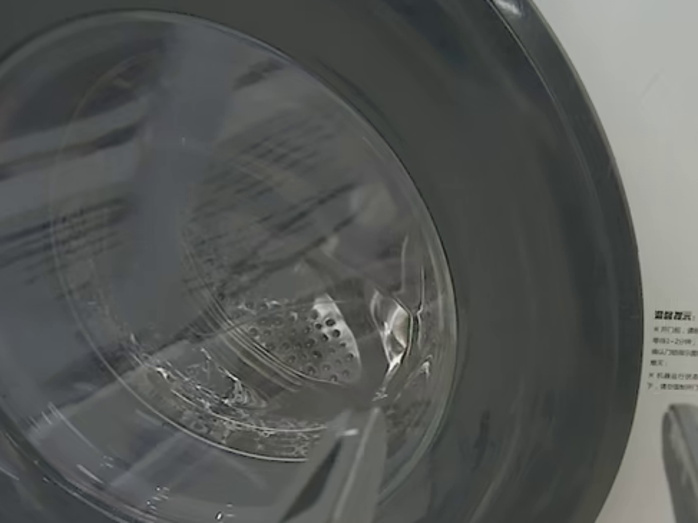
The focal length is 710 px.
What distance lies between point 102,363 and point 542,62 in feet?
1.12

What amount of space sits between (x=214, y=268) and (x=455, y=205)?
0.18 meters

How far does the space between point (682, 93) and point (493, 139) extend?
97mm

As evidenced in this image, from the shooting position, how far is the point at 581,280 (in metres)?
0.35

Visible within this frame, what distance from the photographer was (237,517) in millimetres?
473

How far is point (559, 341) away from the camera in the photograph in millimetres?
361

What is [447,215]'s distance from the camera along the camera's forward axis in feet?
1.25

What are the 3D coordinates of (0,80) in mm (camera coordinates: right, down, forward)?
(-173, -88, 444)

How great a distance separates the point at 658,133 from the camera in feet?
1.14

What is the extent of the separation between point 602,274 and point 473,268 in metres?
0.07

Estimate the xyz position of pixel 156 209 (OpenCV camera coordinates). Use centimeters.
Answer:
(-11.1, -2.8, 48.5)

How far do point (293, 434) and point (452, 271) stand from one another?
178 mm

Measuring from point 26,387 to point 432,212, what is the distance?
293 mm

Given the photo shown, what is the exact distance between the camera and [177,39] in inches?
16.38

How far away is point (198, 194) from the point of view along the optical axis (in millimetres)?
473

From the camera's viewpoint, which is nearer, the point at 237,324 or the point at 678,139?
the point at 678,139

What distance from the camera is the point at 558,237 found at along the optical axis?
354 mm

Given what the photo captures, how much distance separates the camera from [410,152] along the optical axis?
381mm

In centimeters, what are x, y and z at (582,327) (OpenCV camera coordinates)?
(11.9, 3.1, 35.5)

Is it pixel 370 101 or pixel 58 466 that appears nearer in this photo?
pixel 370 101
